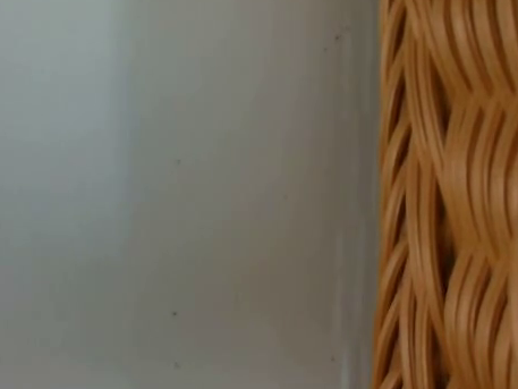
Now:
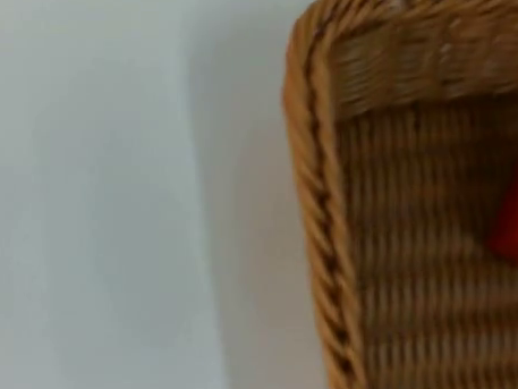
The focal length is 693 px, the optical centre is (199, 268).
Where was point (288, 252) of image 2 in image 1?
[280, 124]
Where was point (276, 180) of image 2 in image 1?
out of view
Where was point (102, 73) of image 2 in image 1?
out of view
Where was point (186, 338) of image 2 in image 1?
[47, 280]
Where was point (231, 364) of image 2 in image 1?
[137, 343]
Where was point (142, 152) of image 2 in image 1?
out of view
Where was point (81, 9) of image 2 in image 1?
out of view
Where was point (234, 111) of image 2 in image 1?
out of view
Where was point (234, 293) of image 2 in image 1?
[162, 194]
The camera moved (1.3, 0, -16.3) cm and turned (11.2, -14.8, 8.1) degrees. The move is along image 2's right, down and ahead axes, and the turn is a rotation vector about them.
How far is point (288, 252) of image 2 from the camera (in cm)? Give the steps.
Same point in image 1: (280, 124)
Lens distortion: small
Without the rotation = (280, 124) rotated by (-11.2, 14.8, -8.1) degrees = (454, 234)
Disparity in x = 454 − 288 = 166 px
Pixels from centre = 454 − 199 = 255 px
Depth = (focal length × move right − pixels from centre × move ahead) ÷ disparity = (693 × 1.3 − 255 × (-16.3)) ÷ 166 = (900.9 − (-4156.5)) ÷ 166 = 5057.4 ÷ 166 = 30.5 cm
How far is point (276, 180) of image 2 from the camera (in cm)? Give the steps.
Same point in image 1: out of view, so can't triangulate
Depth ≈ 30.9 cm
